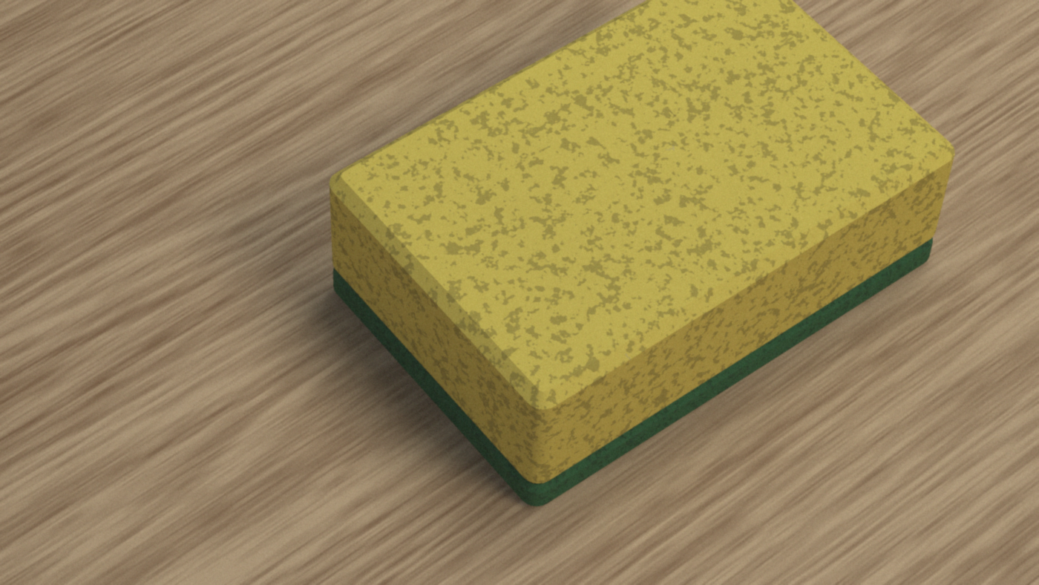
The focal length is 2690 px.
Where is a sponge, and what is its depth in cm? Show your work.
Position in the image: (633, 228)
Edges: (400, 364), (866, 67)
Apparent size = √((866 − 400)² + (364 − 67)²) = 553 px
Physical size ≈ 9.5 cm
Depth = focal length × physical size ÷ apparent size = 2690 × 9.5 ÷ 553 = 46.2 cm
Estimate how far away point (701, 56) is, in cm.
46.6
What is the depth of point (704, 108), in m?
0.46
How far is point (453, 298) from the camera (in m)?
0.43
